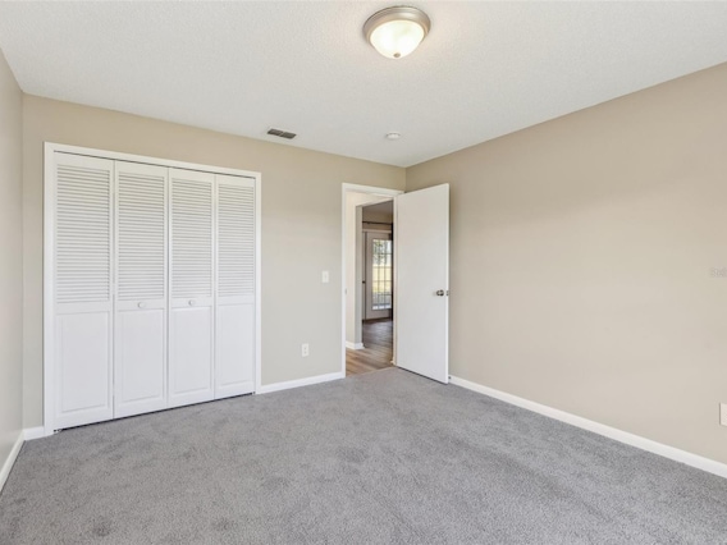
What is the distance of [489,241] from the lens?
3.60 m

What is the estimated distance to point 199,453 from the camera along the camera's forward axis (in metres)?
2.36

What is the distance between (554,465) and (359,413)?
55.4 inches

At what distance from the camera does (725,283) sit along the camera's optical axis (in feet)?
7.44

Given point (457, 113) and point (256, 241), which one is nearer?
point (457, 113)

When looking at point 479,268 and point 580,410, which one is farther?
point 479,268

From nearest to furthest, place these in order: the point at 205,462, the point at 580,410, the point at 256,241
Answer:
the point at 205,462 → the point at 580,410 → the point at 256,241

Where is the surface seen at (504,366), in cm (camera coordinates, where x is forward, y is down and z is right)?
(344, 85, 127)

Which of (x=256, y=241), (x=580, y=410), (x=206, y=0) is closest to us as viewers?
(x=206, y=0)

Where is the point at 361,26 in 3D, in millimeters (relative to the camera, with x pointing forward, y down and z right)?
(1863, -1230, -14)

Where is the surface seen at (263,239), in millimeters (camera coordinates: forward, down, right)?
(3513, -311, -965)

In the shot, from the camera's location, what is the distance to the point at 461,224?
387 centimetres

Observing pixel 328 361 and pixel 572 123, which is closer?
pixel 572 123

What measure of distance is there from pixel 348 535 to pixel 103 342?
2281mm

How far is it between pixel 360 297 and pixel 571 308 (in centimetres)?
308

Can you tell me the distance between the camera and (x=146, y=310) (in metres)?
2.92

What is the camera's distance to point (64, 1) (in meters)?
1.66

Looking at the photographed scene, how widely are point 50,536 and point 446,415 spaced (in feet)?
8.35

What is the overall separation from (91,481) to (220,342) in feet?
4.59

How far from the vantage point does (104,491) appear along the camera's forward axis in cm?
193

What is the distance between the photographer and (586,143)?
2.86m

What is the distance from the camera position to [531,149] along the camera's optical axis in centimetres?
323

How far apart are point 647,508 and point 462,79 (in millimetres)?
2587
